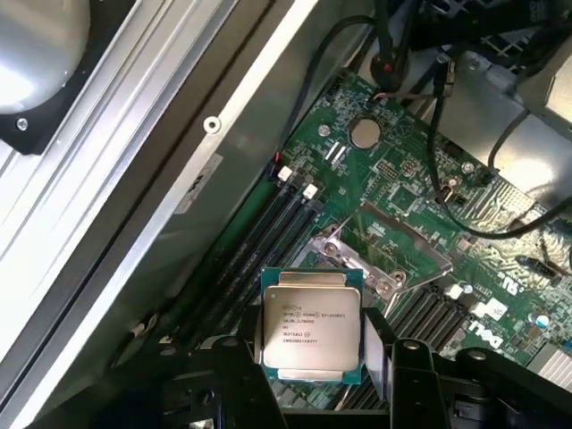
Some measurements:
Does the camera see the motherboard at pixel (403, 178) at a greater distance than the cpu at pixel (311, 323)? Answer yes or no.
yes
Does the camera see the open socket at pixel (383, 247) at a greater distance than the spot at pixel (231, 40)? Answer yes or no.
yes
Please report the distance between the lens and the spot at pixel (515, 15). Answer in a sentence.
The z-distance from the camera to the spot at pixel (515, 15) is 18 cm.
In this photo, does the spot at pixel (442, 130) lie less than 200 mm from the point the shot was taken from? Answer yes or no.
no
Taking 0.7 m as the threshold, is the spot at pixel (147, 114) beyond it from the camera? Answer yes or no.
no
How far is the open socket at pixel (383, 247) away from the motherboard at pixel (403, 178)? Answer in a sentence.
As the crow flies, the open socket at pixel (383, 247) to the motherboard at pixel (403, 178) is 5 cm.
